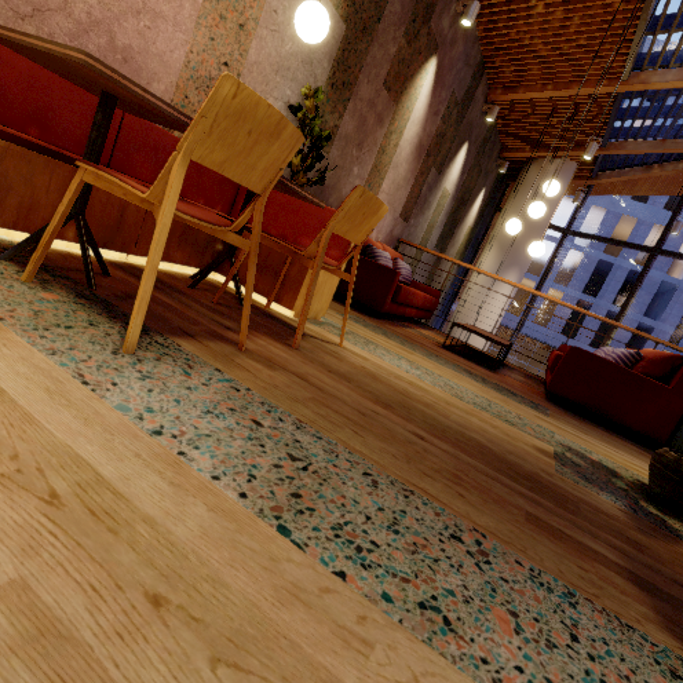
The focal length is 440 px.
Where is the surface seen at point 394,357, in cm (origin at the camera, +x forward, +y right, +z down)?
(312, 38, 11)

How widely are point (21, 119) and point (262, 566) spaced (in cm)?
253

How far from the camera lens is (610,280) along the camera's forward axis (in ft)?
99.2

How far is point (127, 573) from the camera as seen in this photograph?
2.01 feet

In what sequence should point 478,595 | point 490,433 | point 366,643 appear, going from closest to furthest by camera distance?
point 366,643, point 478,595, point 490,433

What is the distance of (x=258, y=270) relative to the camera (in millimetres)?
3068

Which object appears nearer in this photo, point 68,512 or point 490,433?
point 68,512

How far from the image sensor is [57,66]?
1.61 m

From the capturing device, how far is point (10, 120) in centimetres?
216

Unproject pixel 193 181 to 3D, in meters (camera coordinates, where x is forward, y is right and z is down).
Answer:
(3.21, -1.07, -1.16)

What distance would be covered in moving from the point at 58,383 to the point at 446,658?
0.96 meters

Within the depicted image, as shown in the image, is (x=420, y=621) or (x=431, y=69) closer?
(x=420, y=621)

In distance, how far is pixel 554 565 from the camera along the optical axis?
1.13 m

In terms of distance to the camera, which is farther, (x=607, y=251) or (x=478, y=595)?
(x=607, y=251)

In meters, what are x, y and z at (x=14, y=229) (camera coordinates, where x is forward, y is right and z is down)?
(2.00, -1.47, -0.50)

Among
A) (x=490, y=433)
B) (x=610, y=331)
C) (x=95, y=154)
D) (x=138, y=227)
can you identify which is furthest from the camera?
(x=610, y=331)

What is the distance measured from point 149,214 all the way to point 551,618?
2.60 metres

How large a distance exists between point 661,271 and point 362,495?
35.4 m

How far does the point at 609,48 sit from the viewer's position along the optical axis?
21.3 ft

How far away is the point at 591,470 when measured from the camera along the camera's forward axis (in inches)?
90.2

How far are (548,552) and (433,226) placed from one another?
8.00m

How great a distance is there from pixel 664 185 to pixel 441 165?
26.7 ft

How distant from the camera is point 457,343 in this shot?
634 centimetres
